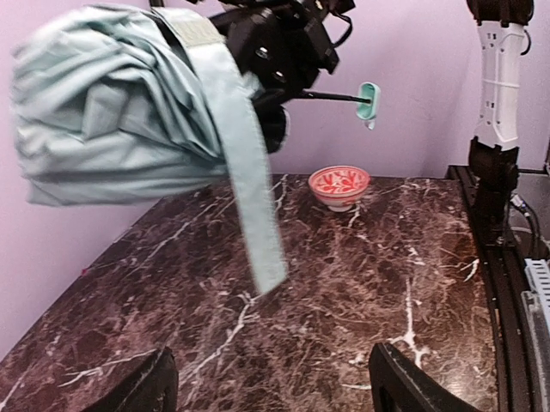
Q1. What's the sideways correction so the jaws line up with the pale mint fabric at x=126, y=119?
A1. 6.2 cm left

Q2. If we only count the gripper's forward direction, how far is the pale mint fabric at x=126, y=119 from the fingertips?
A2. 5.3 cm

Q3. Using the camera on my hand, how far up or down is the pale mint fabric at x=126, y=119 from where I point?
A3. 7.6 cm up

